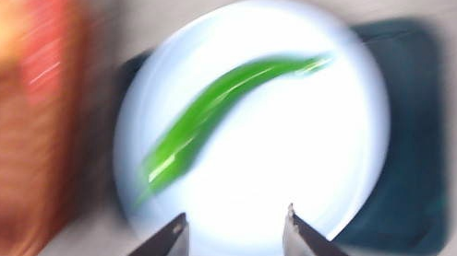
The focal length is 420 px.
The gripper must shift which way to line up with the plate at (302, 142), left or right? Right
In which lateral direction, left or right, does the pepper at (169, 160) sit relative to the gripper? Left
Would the gripper still be short of the plate at (302, 142) after advancing 0.08 m in the direction it points? Return a boolean. True
Is the pepper at (169, 160) still farther away than 0.093 m along the line the tool tip is pointing? Return a boolean. True
